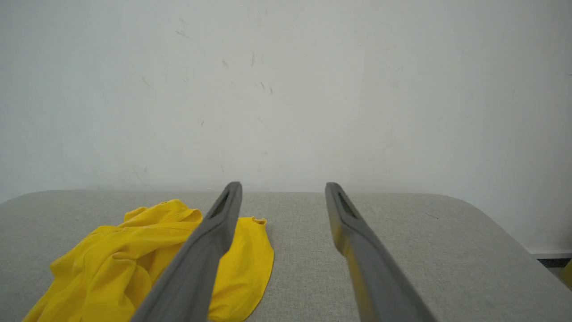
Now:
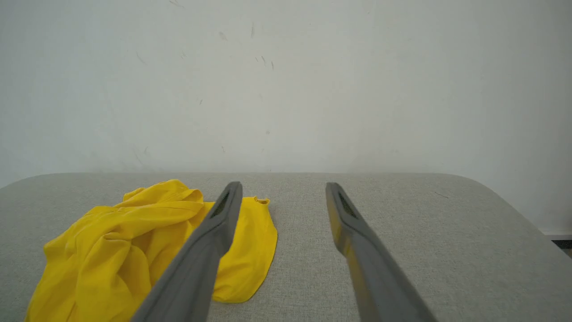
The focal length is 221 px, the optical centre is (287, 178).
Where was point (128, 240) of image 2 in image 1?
[134, 260]
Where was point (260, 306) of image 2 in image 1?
out of view
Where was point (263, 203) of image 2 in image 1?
[261, 223]
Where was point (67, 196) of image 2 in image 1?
[67, 213]
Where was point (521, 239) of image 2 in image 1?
[507, 260]
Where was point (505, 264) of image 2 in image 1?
[492, 284]
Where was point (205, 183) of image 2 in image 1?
[204, 202]
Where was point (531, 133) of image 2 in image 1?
[516, 155]
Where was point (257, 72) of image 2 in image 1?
[256, 97]
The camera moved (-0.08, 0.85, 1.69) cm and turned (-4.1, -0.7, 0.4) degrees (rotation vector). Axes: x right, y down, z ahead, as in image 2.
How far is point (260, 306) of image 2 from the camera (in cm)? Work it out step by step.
Same point in image 1: out of view, so can't triangulate
Depth by eye ≈ 21.4 cm
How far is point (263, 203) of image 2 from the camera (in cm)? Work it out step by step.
Same point in image 1: (261, 223)
Lens distortion: small
Without the rotation = (261, 223) rotated by (4.1, 0.7, -0.4) degrees = (264, 207)
Disparity in y = 207 − 203 = 4 px, too small to triangulate
Depth by eye ≈ 32.3 cm
